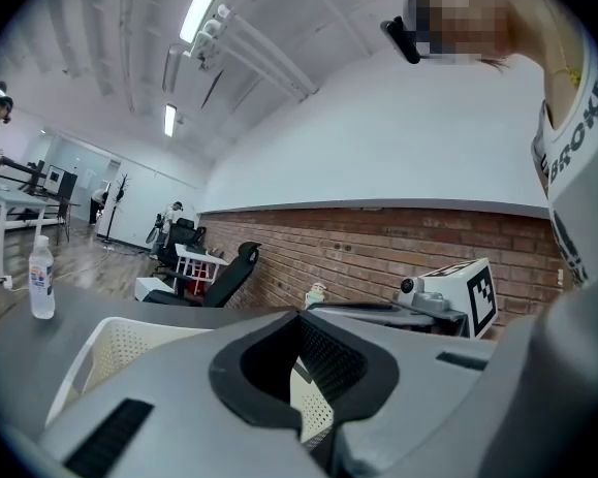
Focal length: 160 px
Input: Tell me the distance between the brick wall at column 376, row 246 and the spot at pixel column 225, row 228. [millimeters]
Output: 2121 mm.
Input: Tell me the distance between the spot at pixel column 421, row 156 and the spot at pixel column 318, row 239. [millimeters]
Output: 732 mm.
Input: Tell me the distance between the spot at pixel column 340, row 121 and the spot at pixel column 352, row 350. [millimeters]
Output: 1309 mm.
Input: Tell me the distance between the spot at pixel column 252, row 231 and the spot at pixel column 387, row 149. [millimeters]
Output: 1403 mm.
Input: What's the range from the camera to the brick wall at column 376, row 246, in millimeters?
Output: 756 mm.
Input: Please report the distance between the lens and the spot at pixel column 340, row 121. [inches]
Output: 37.8 in.
